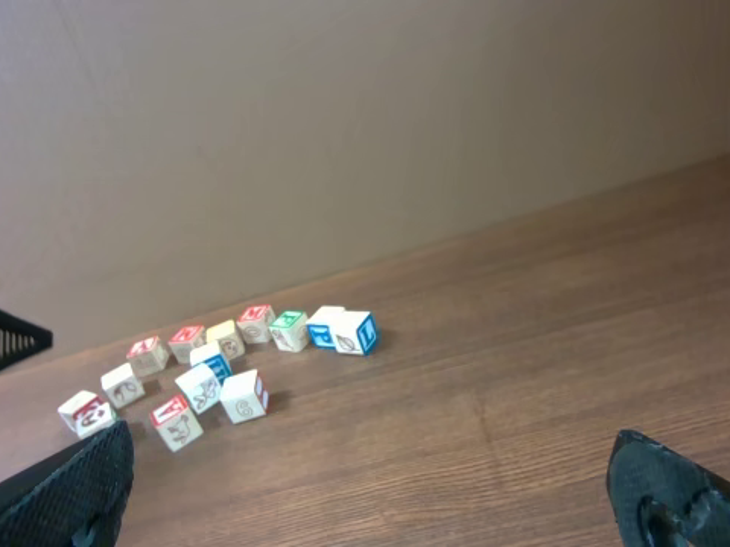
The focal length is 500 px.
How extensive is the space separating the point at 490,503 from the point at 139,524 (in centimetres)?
25.0

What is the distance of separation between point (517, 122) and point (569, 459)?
16.03 inches

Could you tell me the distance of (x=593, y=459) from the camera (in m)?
0.289

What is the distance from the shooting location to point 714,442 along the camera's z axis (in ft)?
0.900

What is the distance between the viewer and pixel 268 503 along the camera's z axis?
13.21 inches

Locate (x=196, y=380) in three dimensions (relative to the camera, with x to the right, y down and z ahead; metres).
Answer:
(-0.152, 0.097, 0.449)

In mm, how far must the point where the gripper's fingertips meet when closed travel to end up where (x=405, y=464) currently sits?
254

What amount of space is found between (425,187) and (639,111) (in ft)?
0.880

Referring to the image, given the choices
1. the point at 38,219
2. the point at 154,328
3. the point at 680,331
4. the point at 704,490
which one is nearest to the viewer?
the point at 704,490

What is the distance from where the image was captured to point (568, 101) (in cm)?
56.7

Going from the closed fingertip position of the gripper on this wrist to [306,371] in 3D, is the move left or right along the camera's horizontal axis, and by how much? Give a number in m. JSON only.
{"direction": "left", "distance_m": 0.055}

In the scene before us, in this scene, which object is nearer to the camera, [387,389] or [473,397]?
[473,397]

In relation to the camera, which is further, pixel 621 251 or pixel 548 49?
pixel 548 49

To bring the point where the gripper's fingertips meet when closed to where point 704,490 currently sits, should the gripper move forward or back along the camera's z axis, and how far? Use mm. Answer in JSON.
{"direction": "back", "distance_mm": 27}

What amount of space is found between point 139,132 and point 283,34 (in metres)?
0.196

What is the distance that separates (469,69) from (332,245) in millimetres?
261

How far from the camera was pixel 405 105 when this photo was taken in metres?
0.559

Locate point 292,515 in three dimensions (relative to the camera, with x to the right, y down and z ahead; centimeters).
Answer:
(-4.7, 15.8, 32.0)

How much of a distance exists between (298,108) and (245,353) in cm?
27.7

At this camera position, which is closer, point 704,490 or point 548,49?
point 704,490

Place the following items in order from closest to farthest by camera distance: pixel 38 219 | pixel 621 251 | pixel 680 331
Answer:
pixel 680 331, pixel 621 251, pixel 38 219

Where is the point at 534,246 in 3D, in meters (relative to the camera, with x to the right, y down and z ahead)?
(0.188, -0.029, 0.543)

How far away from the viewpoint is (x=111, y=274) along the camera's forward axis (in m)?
0.626

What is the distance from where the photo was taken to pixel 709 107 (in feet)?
1.895

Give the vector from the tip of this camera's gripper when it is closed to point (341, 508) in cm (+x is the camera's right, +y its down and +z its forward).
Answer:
(-1.6, 11.5, 22.0)

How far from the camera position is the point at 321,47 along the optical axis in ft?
1.736

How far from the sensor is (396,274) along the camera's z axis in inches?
22.96
